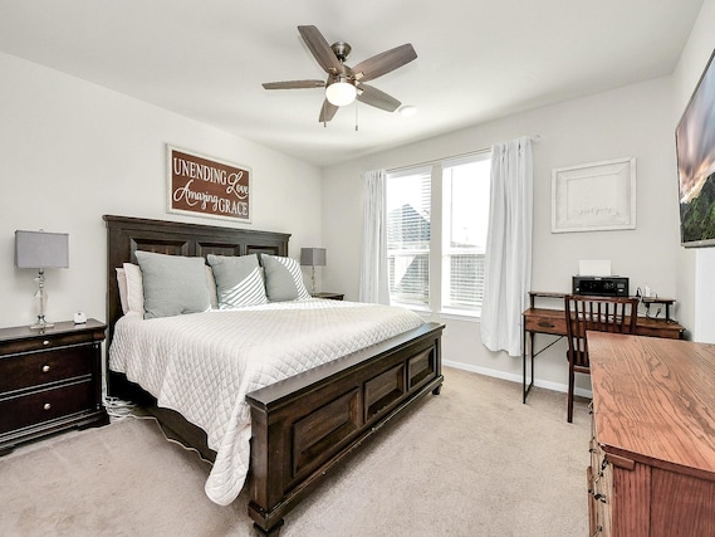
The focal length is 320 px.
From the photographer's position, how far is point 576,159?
122 inches

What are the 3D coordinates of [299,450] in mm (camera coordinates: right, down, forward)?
(-289, 902, 1596)

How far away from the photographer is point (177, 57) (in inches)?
93.1

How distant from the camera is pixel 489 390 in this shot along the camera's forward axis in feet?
10.4

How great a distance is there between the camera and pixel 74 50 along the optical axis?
2270 millimetres

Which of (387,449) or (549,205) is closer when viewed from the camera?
(387,449)

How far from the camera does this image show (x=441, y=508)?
1645 mm

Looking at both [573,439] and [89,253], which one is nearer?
[573,439]

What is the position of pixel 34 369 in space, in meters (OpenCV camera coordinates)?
(-2.13, 0.66, 2.08)

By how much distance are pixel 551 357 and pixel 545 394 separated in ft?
1.17

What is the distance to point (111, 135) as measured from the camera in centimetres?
281

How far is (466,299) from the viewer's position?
3888mm

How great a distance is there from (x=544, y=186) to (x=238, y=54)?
2.97m

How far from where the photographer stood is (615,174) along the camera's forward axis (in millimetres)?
2918

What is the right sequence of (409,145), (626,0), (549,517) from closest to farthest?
(549,517) < (626,0) < (409,145)

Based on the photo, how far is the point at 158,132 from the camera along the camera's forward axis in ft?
10.2

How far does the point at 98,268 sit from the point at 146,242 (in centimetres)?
43

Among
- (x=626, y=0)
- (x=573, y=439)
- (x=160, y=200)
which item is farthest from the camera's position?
(x=160, y=200)

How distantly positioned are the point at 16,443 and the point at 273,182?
3.39m

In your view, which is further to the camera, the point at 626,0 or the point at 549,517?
the point at 626,0

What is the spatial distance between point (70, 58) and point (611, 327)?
14.6 feet

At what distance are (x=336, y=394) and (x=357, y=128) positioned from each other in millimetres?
2889

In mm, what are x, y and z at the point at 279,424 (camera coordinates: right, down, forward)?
(-357, 708, 1462)
